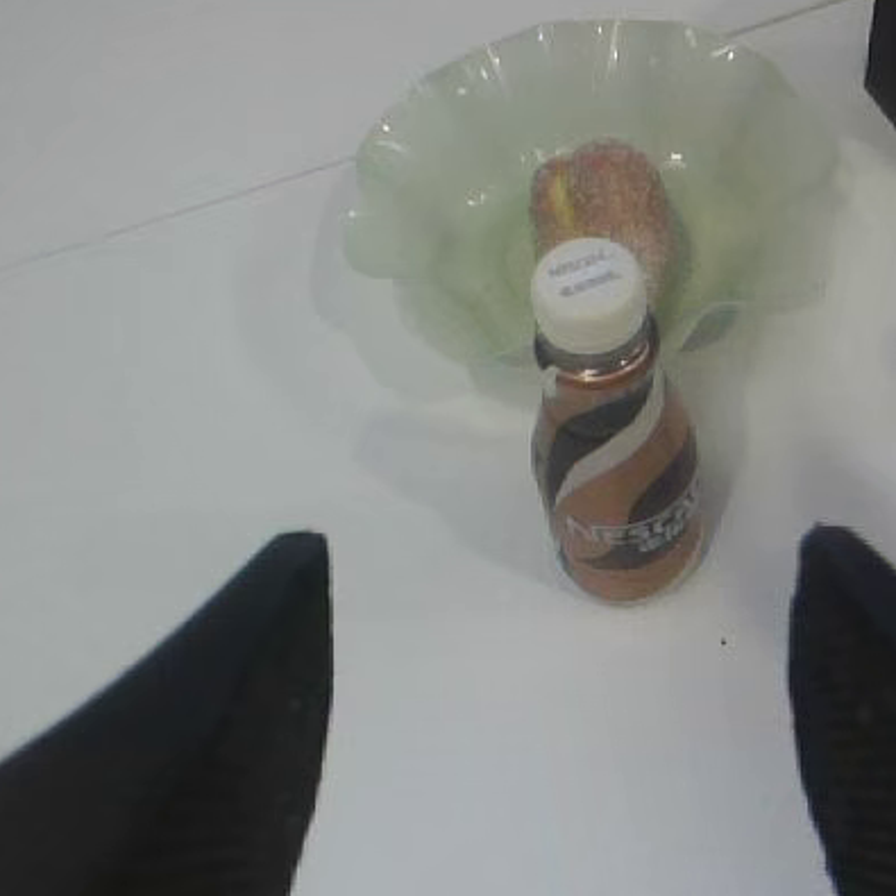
How far in front of the end effector tip, along its axis, is the coffee bottle at pixel (618, 445) in mm? Roughly is fine. Digits only. -> 205
